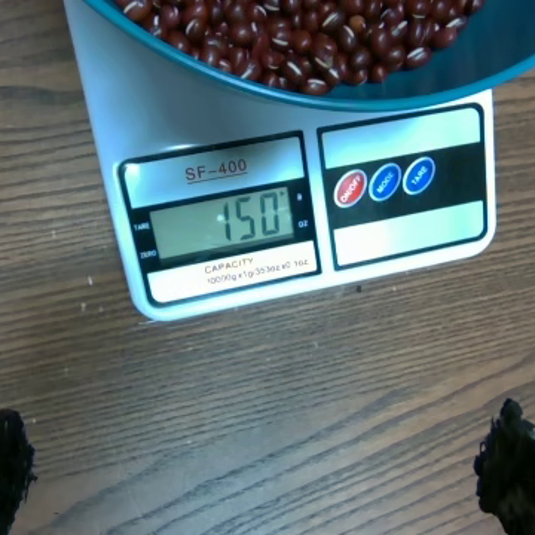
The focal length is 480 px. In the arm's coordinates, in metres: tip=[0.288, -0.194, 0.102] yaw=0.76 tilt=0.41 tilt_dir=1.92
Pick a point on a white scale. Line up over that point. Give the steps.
White scale: pixel (401, 237)
Going straight down, the gripper lands at: (220, 325)
Offset right in the picture ≈ 0.073 m
Offset up in the picture ≈ 0.039 m
Picture right, in the arm's axes = (cos(yaw), sin(yaw)) = (cos(0.76), sin(0.76)) = (0.725, 0.689)
Picture up, in the arm's axes = (-sin(yaw), cos(yaw)) = (-0.689, 0.725)
Move = offset right · picture right + offset up · picture up = 0.073 · (0.725, 0.689) + 0.039 · (-0.689, 0.725) = (0.026, 0.079) m
Goal = tip + move = (0.288, -0.194) + (0.026, 0.079) = (0.314, -0.115) m
Length of the move = √(0.026² + 0.079²) = 0.083 m
Lined up before the move (within 0.02 m)? 0.083 ≥ 0.02, so no
